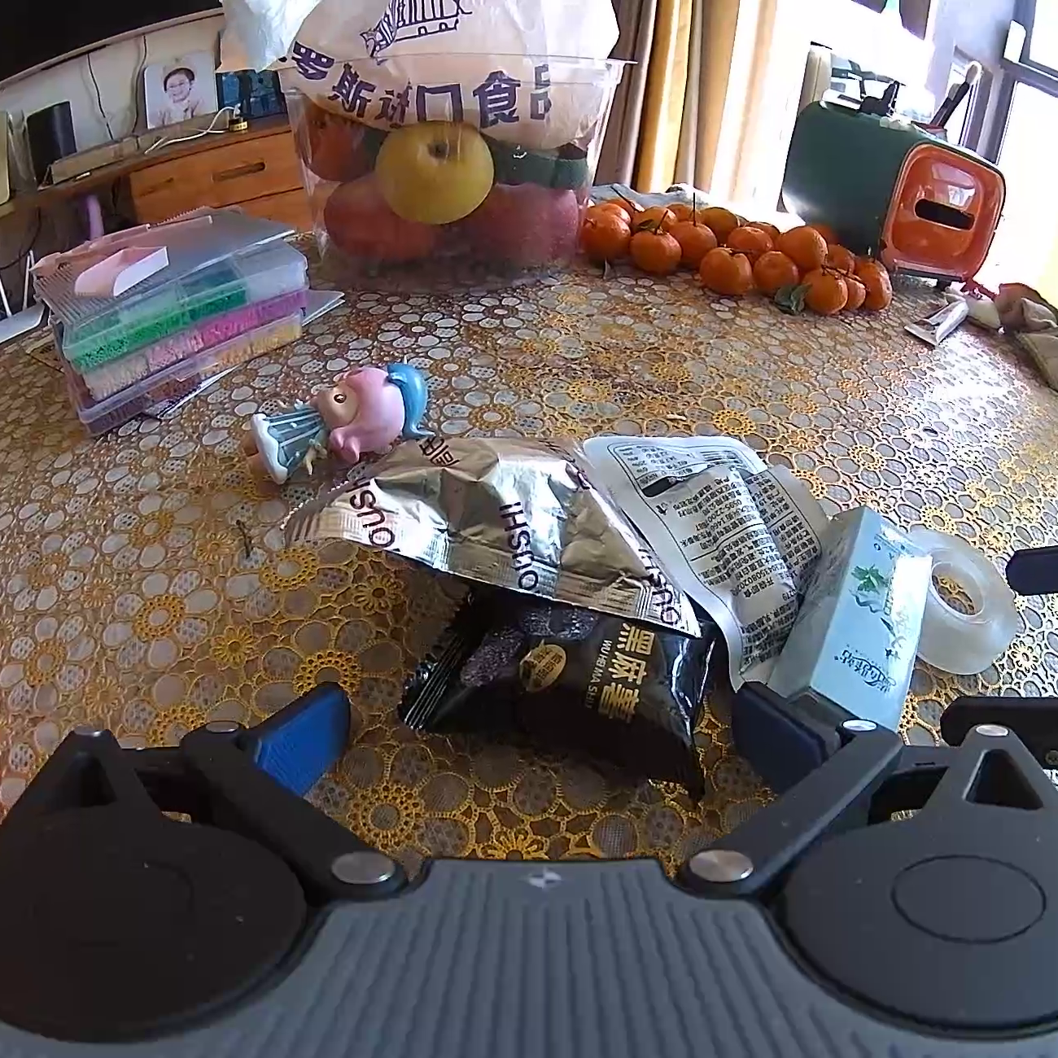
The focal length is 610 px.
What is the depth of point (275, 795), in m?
0.07
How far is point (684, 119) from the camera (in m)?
1.17
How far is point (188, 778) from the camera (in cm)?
7.6
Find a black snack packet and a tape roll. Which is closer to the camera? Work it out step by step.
Black snack packet: pixel (614, 688), depth ≈ 13.0 cm
Tape roll: pixel (962, 644), depth ≈ 16.7 cm
Depths: 13.0 < 16.7
Closer: black snack packet
